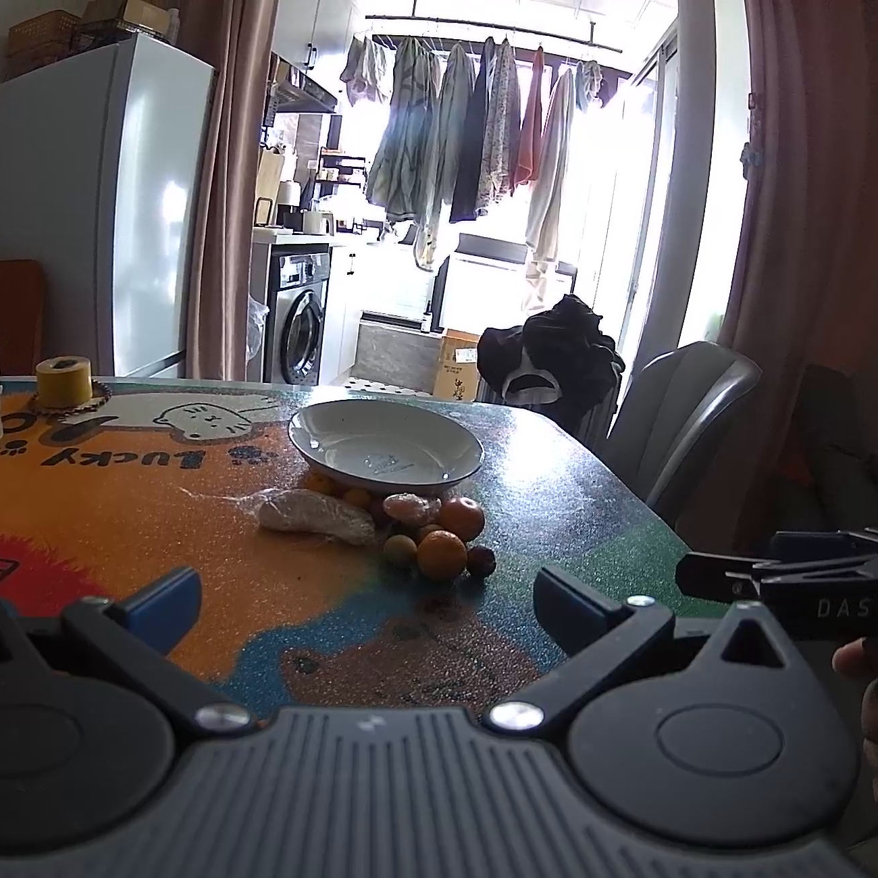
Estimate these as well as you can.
Which one is physically more compact, the yellow tape roll or the small orange at (442, 553)?
=> small orange
Hey, how would you shift the small orange at (442, 553) so it ends up where the white bowl at (377, 446) is? Use the camera's left/right, up/down and forward/back. I need it in millimeters. A rough figure will do. Positive means left and down and forward.
=> [+44, -81, +202]
For moving the yellow tape roll to the small orange at (442, 553), state the direction in the image: up or down.
=> down
The white bowl at (377, 446): which way does the yellow tape roll have to move to get there, right or left?
=> right
depth check: moving the yellow tape roll to the small orange at (442, 553), does it go closer to the camera or farther from it?
=> closer
